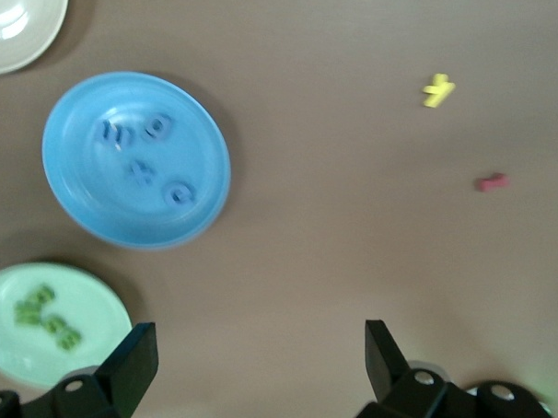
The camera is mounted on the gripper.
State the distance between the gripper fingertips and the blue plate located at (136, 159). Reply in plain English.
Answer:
I estimate 30.9cm.
